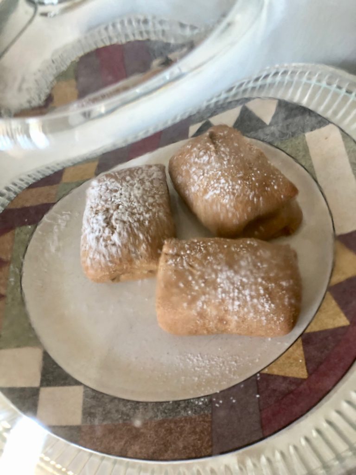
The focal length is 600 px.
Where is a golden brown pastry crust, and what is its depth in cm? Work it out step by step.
Location: (227, 288)
Edge pixels: (157, 285), (300, 289)
Size in pixels = √((300 − 157)² + (289 − 285)²) = 143 px
Physical size ≈ 8.2 cm
Depth = focal length × physical size / size in pixels = 600 × 8.2 / 143 = 34.4 cm
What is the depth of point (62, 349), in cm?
38.1
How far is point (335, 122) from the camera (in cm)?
40.3
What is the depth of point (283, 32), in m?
0.440
